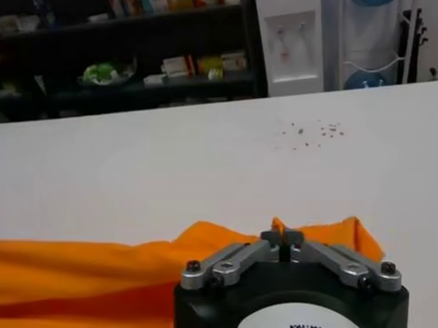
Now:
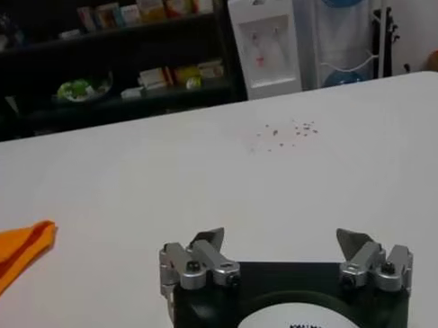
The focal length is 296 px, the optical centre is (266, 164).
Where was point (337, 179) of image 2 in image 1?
[361, 183]
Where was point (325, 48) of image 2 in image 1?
[349, 47]
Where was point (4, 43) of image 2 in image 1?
[36, 23]
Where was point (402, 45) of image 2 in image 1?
[430, 48]
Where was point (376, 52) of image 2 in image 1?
[402, 54]
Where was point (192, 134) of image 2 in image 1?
[217, 127]
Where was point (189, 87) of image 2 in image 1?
[211, 78]
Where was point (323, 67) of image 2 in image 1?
[346, 66]
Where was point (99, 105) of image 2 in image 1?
[122, 90]
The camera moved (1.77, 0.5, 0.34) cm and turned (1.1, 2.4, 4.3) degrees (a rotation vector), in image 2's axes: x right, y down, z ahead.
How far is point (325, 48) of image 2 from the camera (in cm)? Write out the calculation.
Match in image 1: (349, 47)
Lens distortion: small
Without the rotation = (349, 47) rotated by (-1.1, -2.4, -4.3) degrees = (327, 49)
Parallax in x = 327 − 325 = 2 px, too small to triangulate
Depth by eye ≈ 183.8 cm
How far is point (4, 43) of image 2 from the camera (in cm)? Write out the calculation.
Match in image 1: (36, 23)
Lens distortion: small
Without the rotation = (36, 23) rotated by (-1.1, -2.4, -4.3) degrees = (7, 44)
Parallax in x = 7 − 4 = 3 px, too small to triangulate
Depth by eye ≈ 171.7 cm
